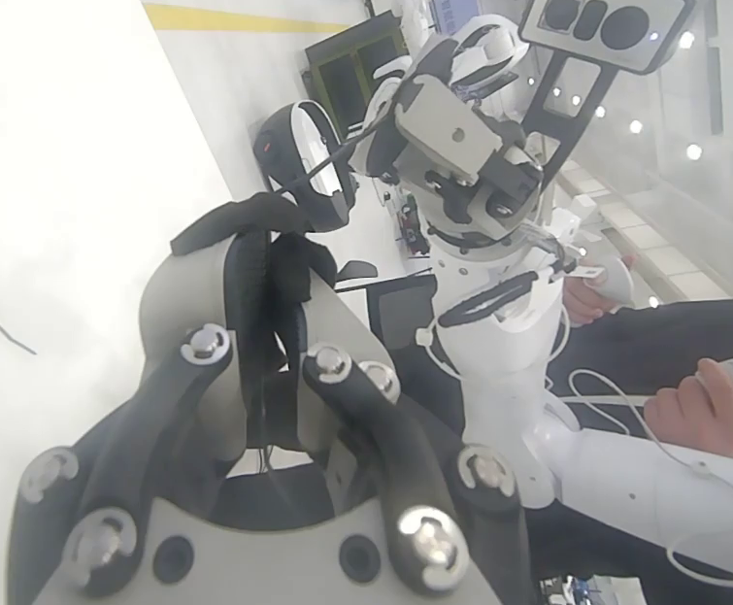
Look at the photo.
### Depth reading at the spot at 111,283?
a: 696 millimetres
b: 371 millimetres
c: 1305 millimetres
b

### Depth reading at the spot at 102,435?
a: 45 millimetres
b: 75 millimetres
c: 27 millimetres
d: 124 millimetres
b

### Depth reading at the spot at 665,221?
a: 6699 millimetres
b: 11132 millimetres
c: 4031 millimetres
a

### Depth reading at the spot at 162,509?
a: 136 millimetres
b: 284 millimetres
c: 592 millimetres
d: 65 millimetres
d

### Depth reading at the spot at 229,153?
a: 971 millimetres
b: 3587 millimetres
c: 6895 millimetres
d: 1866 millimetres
d

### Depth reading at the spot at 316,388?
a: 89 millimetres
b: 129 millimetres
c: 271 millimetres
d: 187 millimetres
a

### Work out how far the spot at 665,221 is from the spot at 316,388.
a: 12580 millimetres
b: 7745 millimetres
b

